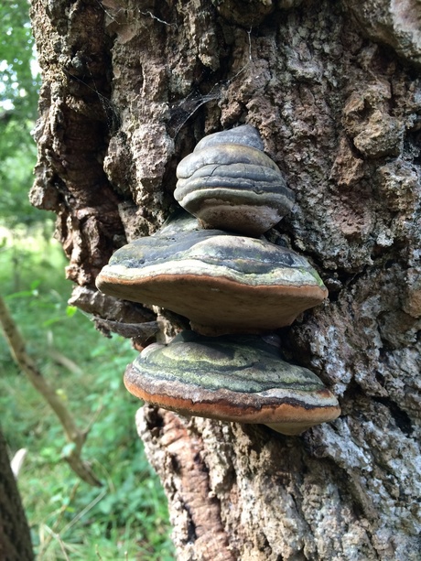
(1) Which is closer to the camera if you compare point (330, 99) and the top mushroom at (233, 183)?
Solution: the top mushroom at (233, 183)
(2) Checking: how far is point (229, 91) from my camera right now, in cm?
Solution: 43.6cm
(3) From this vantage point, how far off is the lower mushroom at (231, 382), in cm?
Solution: 35.9cm
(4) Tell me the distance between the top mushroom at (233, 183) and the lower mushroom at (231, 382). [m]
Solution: 0.132m
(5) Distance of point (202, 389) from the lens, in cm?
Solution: 35.3cm
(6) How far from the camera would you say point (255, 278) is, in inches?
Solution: 13.2in
